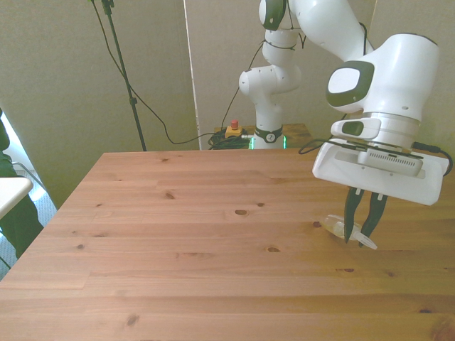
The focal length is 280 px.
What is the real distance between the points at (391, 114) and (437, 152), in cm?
10.5
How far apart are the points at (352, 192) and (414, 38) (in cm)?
25.1
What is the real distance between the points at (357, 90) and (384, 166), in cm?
13.4
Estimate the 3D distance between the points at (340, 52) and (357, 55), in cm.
3.8
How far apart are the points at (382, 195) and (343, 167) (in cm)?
8.0
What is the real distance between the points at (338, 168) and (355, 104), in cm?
11.8
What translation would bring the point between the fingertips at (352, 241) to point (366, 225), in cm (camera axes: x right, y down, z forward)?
1.5, -3.1, -1.8
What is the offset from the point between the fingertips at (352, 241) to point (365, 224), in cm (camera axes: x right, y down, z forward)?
1.4, -3.4, -1.8
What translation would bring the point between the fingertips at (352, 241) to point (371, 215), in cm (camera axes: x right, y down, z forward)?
2.2, -4.9, -2.2
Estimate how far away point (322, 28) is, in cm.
60.6
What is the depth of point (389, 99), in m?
0.430
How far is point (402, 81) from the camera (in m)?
0.417
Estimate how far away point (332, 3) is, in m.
0.581
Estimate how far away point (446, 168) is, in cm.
44.6
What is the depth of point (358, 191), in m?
0.475
